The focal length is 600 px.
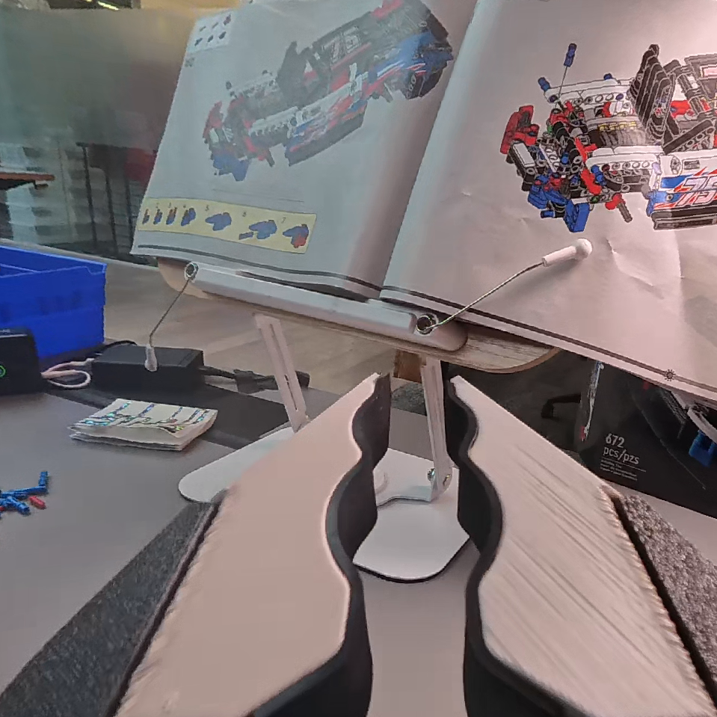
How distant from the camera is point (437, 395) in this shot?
404 millimetres

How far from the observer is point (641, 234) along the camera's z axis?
0.311 meters

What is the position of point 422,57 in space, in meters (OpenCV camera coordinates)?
(0.041, -0.169, 0.374)

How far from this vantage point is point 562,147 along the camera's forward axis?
323 mm

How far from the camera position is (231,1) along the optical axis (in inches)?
199.09

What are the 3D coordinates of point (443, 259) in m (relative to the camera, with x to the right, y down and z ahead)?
(0.049, -0.050, 0.332)

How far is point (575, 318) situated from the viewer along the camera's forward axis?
310 mm

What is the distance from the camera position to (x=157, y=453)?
0.539 m

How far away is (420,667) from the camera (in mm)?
298

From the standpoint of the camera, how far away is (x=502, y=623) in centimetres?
6.9

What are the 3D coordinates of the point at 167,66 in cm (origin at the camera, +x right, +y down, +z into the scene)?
(-134.9, -208.5, 499.2)

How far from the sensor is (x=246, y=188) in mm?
439
